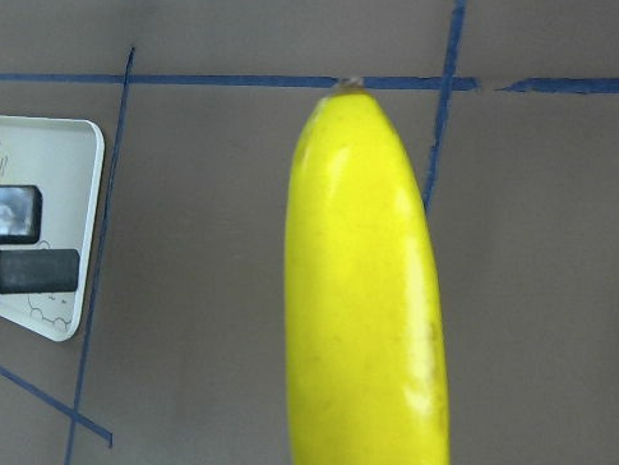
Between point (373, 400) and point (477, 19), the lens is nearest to point (373, 400).
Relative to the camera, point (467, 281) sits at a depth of 43 cm.
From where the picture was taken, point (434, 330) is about 12 cm away.
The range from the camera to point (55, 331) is 73 cm.
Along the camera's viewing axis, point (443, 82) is 45 cm out.
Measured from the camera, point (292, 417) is 13 cm away.
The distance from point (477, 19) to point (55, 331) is 60 cm.
